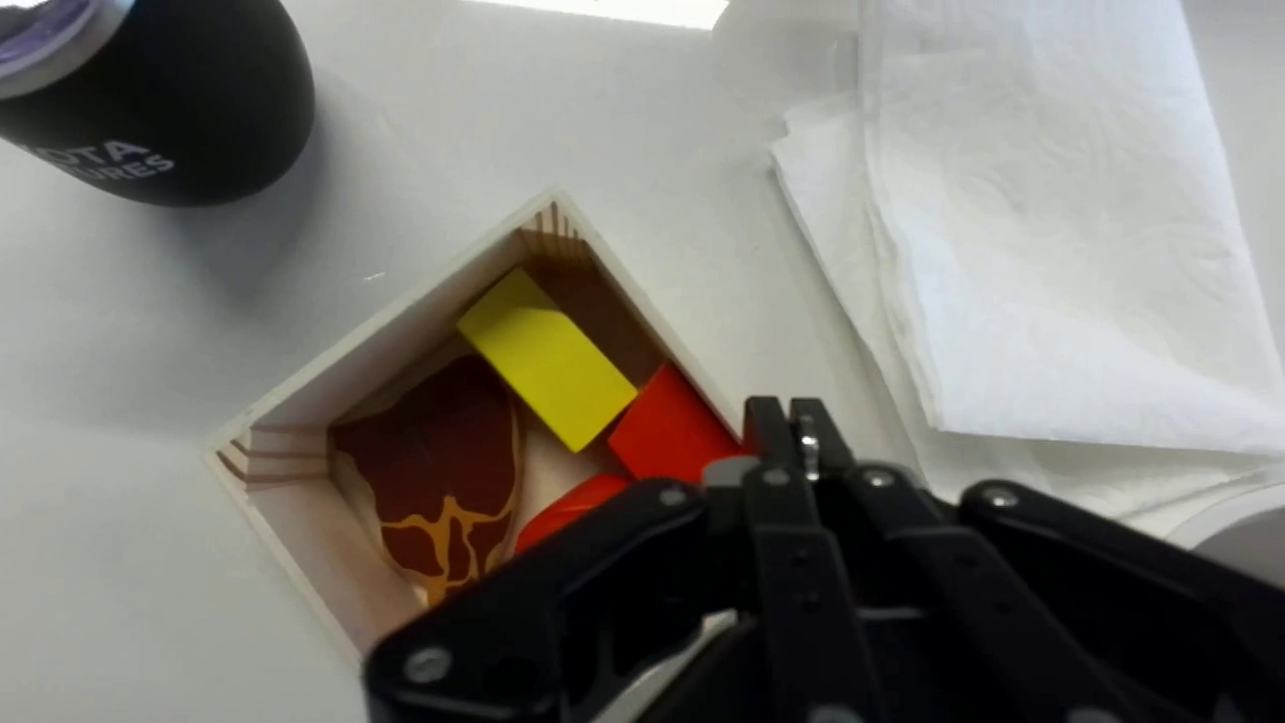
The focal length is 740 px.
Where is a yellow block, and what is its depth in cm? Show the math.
Position in the image: (515, 324)
Edge pixels: (486, 294), (607, 424)
Apparent span = sqrt((607 - 486)**2 + (424 - 294)**2) = 178 px
Real span ~ 5.9 cm
Depth = focal length * real span / apparent span = 740 * 5.9 / 178 = 24.5 cm
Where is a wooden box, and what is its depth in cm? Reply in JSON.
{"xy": [269, 458], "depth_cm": 22.6}
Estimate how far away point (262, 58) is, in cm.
22.7
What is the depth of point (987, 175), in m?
0.268
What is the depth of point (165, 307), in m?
0.279
